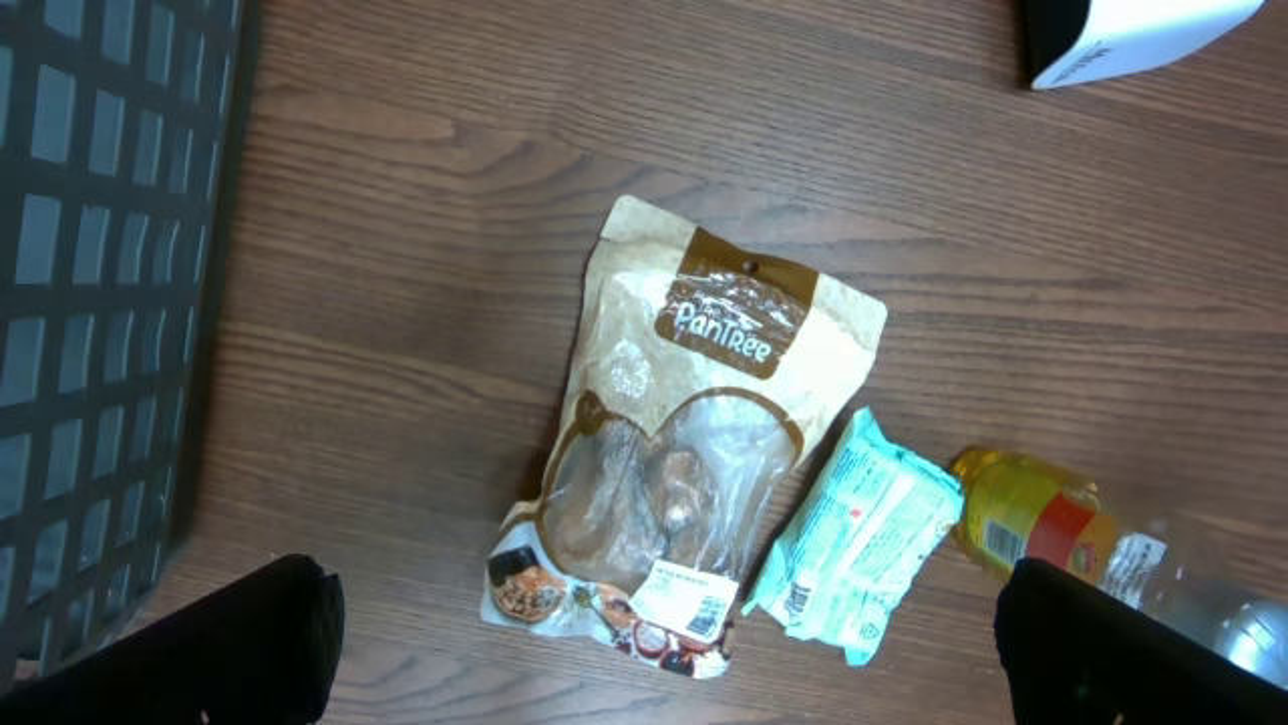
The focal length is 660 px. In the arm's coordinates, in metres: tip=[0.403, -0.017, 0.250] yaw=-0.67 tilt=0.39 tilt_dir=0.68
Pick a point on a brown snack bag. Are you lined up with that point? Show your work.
Brown snack bag: pixel (727, 339)
Going straight down, the gripper lands at: (604, 396)
Offset right in the image ~ 0.064 m
Offset up in the image ~ 0.027 m
Image right, in the arm's axes = (cos(yaw), sin(yaw)) = (cos(-0.67), sin(-0.67)) = (0.784, -0.621)
Image up, in the arm's axes = (-sin(yaw), cos(yaw)) = (0.621, 0.784)
Move = offset right * image right + offset up * image up = 0.064 * (0.784, -0.621) + 0.027 * (0.621, 0.784) = (0.067, -0.019) m
Goal = tip + move = (0.403, -0.017) + (0.067, -0.019) = (0.470, -0.036) m
Length of the move = sqrt(0.067**2 + (-0.019)**2) = 0.070 m
Lined up (within 0.02 m)? 0.070 >= 0.02, so no
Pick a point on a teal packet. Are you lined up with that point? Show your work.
Teal packet: pixel (874, 520)
Going straight down, the gripper lands at: (604, 396)
Offset right in the image ~ 0.141 m
Offset up in the image ~ -0.065 m
Image right, in the arm's axes = (cos(yaw), sin(yaw)) = (cos(-0.67), sin(-0.67)) = (0.784, -0.621)
Image up, in the arm's axes = (-sin(yaw), cos(yaw)) = (0.621, 0.784)
Move = offset right * image right + offset up * image up = 0.141 * (0.784, -0.621) + (-0.065) * (0.621, 0.784) = (0.070, -0.139) m
Goal = tip + move = (0.403, -0.017) + (0.070, -0.139) = (0.473, -0.156) m
Length of the move = sqrt(0.070**2 + (-0.139)**2) = 0.156 m
Lined up (within 0.02 m)? 0.156 >= 0.02, so no
